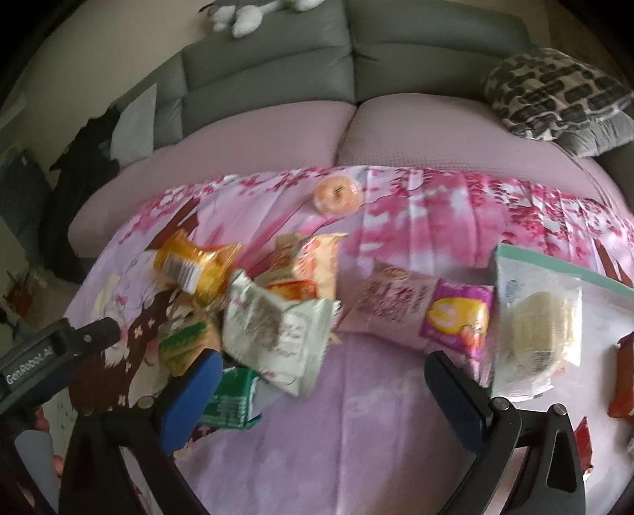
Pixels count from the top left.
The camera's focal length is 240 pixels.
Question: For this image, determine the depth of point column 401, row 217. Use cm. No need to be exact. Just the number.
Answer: 23

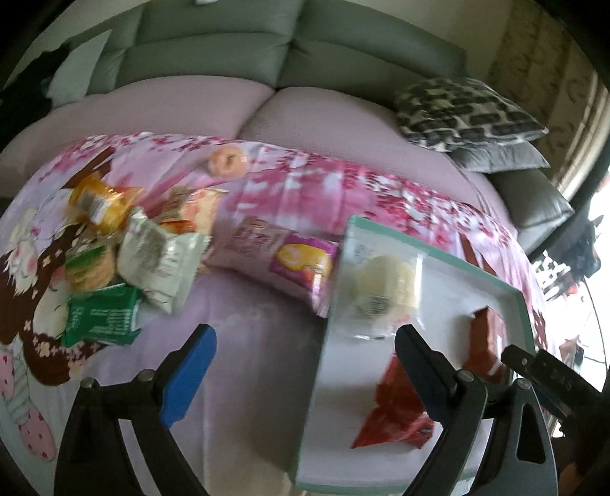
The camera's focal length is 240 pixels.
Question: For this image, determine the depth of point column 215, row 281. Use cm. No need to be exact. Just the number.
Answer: 18

